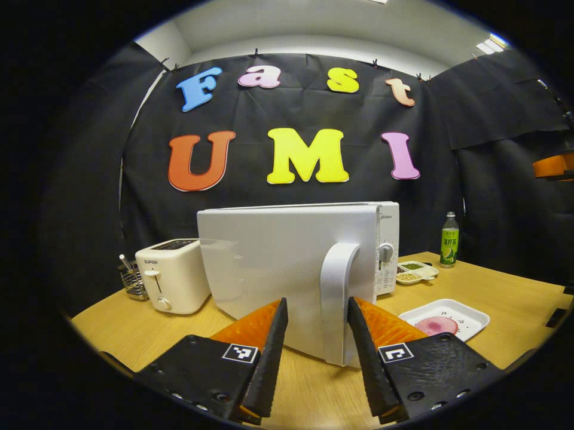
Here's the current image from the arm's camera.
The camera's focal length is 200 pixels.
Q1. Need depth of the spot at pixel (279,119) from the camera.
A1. The spot at pixel (279,119) is at a depth of 0.784 meters.

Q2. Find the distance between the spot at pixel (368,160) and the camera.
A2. In camera coordinates, the spot at pixel (368,160) has a depth of 0.787 meters.

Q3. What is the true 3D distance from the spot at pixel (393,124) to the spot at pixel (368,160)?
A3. Going straight from the spot at pixel (393,124) to the spot at pixel (368,160) covers 0.320 meters.

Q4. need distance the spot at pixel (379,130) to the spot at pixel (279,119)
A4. The vector from the spot at pixel (379,130) to the spot at pixel (279,119) has a length of 0.501 meters.

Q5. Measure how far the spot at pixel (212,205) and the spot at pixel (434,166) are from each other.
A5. A string stretched from the spot at pixel (212,205) to the spot at pixel (434,166) would measure 1.131 meters.

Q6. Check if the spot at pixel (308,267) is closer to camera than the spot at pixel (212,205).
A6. Yes.

